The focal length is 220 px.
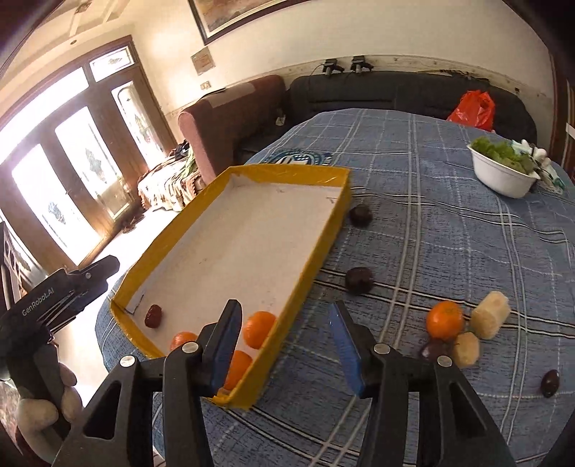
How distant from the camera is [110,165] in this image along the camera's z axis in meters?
2.057

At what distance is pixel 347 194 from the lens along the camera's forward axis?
0.897ft

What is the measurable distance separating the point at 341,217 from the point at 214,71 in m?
2.493

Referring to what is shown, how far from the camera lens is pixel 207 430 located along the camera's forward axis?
0.134 meters

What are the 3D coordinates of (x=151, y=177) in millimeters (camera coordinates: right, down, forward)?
(-1466, -777, 2028)

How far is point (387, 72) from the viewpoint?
101.2cm

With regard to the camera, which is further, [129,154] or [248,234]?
[129,154]

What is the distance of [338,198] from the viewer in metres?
0.248

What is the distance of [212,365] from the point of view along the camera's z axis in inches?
2.69

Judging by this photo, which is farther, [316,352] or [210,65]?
[210,65]

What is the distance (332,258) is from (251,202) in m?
0.178

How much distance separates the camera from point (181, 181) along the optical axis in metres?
1.624

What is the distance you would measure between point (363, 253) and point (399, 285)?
5.6 cm

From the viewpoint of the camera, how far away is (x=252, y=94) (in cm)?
130.3

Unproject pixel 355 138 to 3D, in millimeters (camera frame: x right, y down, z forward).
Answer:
(171, -263, 459)

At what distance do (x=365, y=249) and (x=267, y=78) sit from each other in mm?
1845

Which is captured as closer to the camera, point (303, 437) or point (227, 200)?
point (303, 437)

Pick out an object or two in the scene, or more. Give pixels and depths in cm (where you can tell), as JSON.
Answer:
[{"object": "dark red date", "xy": [153, 316], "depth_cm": 22.3}, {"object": "yellow-rimmed white tray", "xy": [316, 248], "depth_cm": 20.6}, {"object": "red bag", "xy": [472, 110]}]
